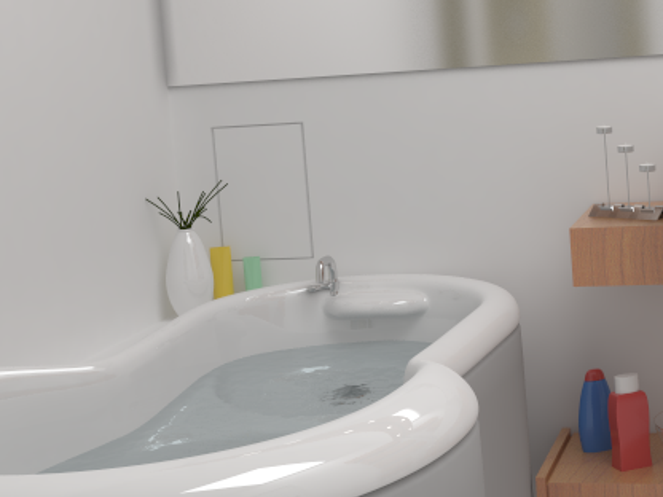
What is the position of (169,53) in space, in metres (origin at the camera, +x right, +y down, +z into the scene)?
(-0.40, -0.48, 3.49)

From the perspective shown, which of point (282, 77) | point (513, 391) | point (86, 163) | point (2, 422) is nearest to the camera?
point (2, 422)

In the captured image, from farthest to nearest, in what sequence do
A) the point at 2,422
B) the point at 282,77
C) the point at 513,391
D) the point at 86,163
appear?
1. the point at 282,77
2. the point at 86,163
3. the point at 513,391
4. the point at 2,422

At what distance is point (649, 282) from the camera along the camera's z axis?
286 cm

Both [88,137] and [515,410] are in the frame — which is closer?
[515,410]

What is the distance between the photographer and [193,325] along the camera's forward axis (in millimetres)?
3062

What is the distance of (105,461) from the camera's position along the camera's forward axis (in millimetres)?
2551

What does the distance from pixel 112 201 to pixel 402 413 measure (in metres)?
1.51

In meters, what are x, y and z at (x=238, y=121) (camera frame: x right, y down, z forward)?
(-0.23, -0.31, 3.47)

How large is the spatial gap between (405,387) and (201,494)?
40cm

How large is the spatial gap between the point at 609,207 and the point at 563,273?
12.4 inches

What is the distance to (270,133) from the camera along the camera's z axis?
345cm

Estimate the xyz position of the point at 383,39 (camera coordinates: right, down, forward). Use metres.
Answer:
(0.12, -0.49, 3.31)

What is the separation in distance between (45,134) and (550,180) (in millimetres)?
1138

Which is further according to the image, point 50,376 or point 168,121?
point 168,121

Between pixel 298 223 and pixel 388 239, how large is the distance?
9.0 inches

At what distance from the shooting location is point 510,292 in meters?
3.33

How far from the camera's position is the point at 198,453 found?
8.29 feet

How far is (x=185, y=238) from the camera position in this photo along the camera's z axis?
133 inches

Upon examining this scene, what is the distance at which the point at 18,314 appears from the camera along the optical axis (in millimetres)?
2856

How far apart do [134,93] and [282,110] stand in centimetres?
36

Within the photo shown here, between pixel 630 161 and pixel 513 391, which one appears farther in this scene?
pixel 630 161

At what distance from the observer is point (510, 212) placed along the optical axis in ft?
10.8
